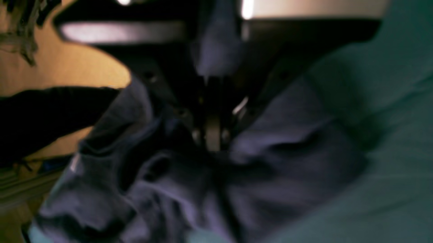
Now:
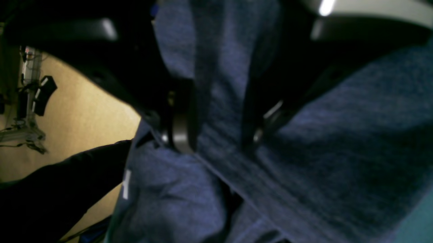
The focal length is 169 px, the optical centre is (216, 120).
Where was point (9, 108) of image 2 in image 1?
[17, 10]
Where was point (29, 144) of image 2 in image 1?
[22, 53]
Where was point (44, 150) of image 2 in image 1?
[33, 63]
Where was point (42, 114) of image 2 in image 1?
[41, 26]
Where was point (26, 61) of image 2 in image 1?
out of view
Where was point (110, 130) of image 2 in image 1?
[99, 70]
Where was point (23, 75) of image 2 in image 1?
out of view
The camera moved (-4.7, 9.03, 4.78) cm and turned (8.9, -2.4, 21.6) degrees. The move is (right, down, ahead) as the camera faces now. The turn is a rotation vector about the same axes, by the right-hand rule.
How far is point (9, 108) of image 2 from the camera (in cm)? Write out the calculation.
In image 1: (17, 10)
Lens distortion: too large to triangulate
Estimated depth ≈ 161.3 cm
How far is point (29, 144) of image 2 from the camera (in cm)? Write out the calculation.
In image 1: (22, 53)
Lens distortion: too large to triangulate
Estimated depth ≈ 157.3 cm
